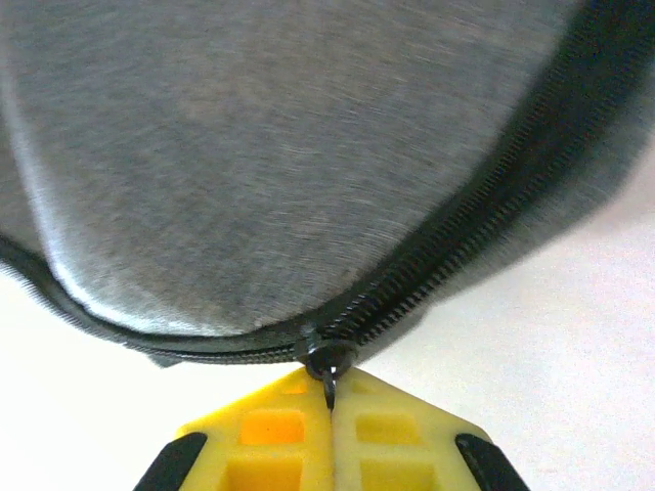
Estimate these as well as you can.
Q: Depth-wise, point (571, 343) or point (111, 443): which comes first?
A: Point (571, 343).
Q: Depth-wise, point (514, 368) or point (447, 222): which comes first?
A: Point (447, 222).
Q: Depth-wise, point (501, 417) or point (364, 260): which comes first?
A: Point (364, 260).
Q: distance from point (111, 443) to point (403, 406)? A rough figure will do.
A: 21 cm.
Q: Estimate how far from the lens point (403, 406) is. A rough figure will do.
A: 7 cm.
